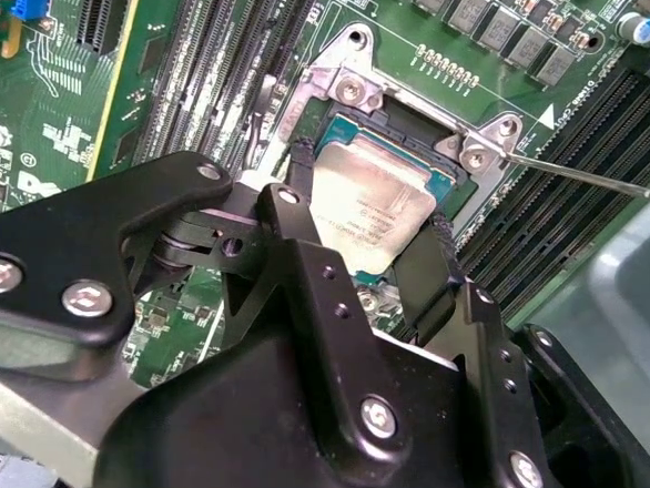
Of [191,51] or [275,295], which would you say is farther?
[191,51]

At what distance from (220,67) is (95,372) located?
3.92 inches

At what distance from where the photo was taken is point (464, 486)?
0.068m

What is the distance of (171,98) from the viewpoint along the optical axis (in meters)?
0.136

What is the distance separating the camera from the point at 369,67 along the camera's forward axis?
5.12 inches

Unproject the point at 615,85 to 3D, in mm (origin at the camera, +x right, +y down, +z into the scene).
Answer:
(87, -48, 130)

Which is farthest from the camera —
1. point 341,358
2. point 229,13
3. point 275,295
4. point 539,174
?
point 539,174

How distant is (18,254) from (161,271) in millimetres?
37

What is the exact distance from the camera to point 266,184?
0.365 feet

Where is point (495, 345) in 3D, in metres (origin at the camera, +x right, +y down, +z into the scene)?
(0.037, 0.022, 0.094)

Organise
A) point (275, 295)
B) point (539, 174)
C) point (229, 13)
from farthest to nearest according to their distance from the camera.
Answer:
point (539, 174) → point (229, 13) → point (275, 295)

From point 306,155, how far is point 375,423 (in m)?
0.093

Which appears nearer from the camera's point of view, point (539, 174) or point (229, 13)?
point (229, 13)

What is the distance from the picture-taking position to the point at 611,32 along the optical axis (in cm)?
12.5

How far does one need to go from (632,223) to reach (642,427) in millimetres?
71

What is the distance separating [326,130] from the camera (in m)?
0.138

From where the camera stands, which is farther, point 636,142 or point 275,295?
point 636,142

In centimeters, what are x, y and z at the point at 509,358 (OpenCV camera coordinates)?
(3.9, 2.4, 9.3)

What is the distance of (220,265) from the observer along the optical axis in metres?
0.106

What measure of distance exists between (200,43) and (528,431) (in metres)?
0.127

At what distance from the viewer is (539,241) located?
0.163 m

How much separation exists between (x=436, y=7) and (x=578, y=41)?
0.148 ft

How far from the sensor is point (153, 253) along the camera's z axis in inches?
3.89
